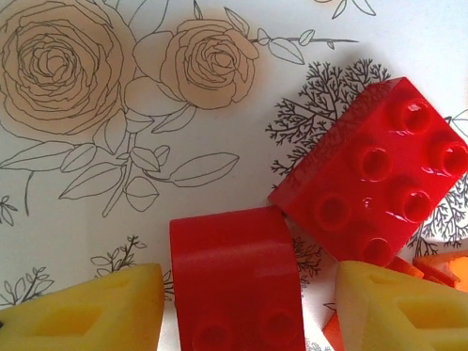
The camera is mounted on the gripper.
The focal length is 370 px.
Assuming grippers parked at each side edge of the image and the closer one picks things up, will the left gripper pick up the studded red lego seen at column 381, row 171?
A) yes
B) no
Answer: B) no
If you're looking at the curved red lego seen at column 235, row 290 in the image and want to look at the studded red lego seen at column 381, row 171 next, which way do you shift your gaze, right or left?
A) left
B) right
Answer: B) right
Scanning the photo bottom row first and moving up, which gets encountered later, the curved red lego seen at column 235, row 290 or the studded red lego seen at column 381, row 171?
A) the studded red lego
B) the curved red lego
Answer: A) the studded red lego
